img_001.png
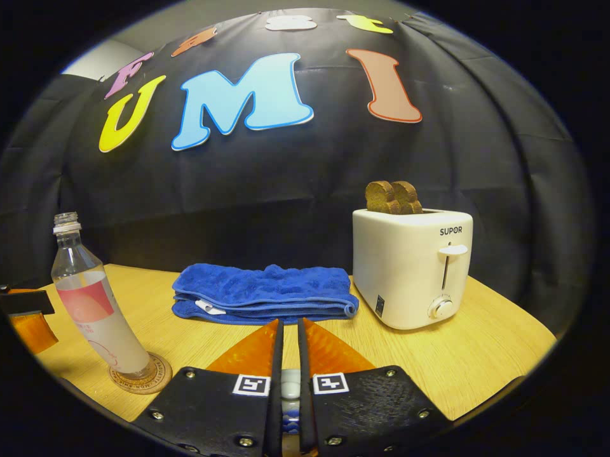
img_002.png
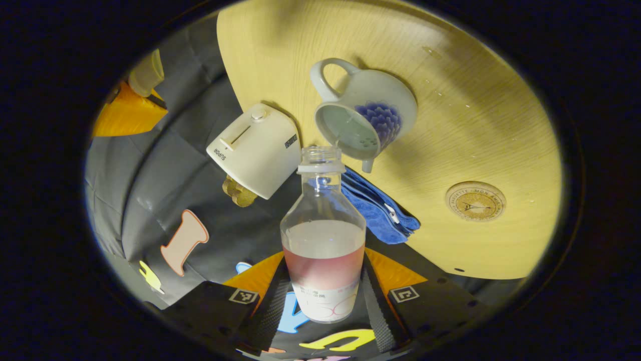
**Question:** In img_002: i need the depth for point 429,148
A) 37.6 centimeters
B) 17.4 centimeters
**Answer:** B

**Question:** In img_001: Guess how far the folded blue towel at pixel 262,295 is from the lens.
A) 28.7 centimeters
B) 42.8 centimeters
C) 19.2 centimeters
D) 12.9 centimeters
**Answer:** A

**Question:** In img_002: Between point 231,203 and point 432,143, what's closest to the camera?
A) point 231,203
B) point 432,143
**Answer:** B

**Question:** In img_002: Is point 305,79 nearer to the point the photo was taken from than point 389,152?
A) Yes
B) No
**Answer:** A

